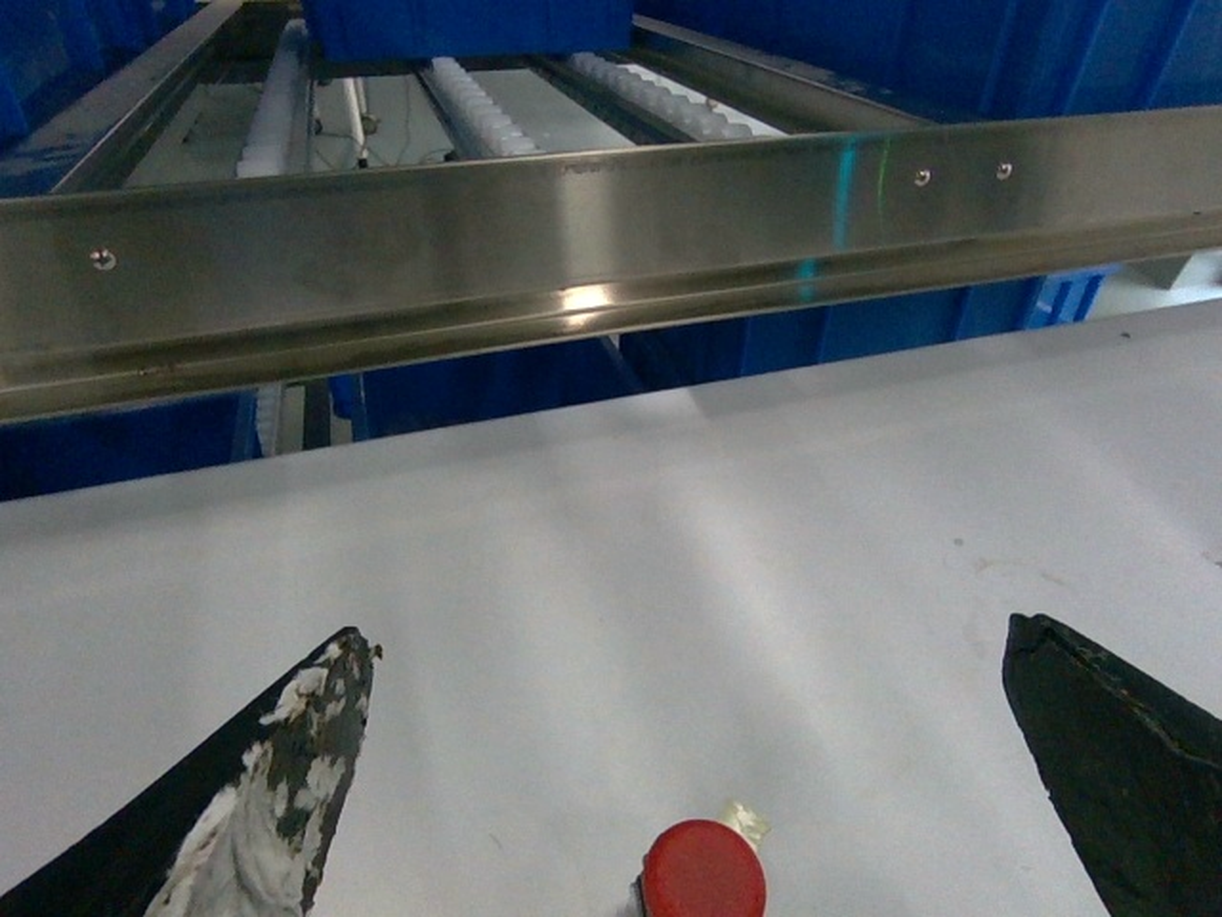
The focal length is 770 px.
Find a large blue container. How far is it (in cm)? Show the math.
Position in the image: (358, 29)
Opposite edges: (312, 30), (629, 30)
Apparent span = 629 - 312 = 317 px
Actual span ≈ 32.3 cm
Distance from the camera = focal length · actual span / apparent span = 770 · 32.3 / 317 = 78.5 cm
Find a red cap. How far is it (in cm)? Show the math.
Position in the image: (701, 868)
Opposite edges: (644, 868), (760, 868)
Apparent span = 760 - 644 = 116 px
Actual span ≈ 3.6 cm
Distance from the camera = focal length · actual span / apparent span = 770 · 3.6 / 116 = 23.9 cm
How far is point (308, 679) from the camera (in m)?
0.084
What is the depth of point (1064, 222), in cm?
48.6
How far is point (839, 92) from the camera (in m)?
0.524
